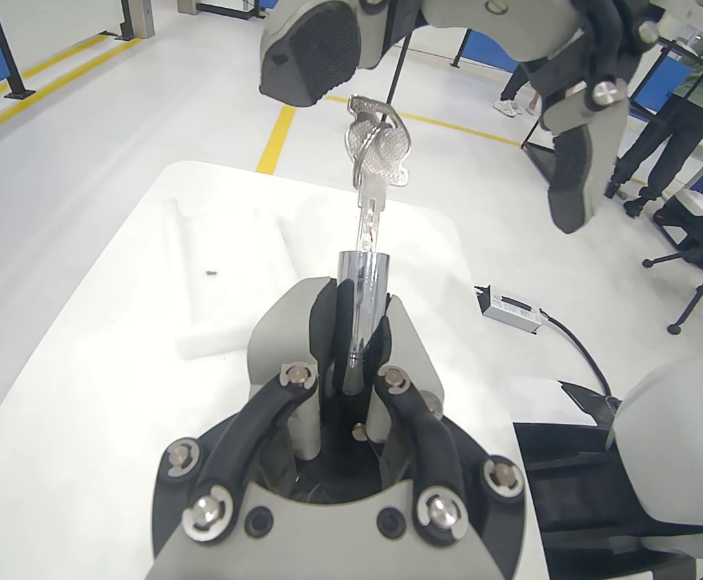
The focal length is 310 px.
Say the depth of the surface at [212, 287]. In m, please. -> 0.412 m
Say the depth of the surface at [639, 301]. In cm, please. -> 183.2 cm
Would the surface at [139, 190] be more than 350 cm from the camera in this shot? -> No
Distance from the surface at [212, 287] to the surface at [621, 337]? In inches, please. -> 77.5 in
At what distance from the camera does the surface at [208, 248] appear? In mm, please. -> 452 mm
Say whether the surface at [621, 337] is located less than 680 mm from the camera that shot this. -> No
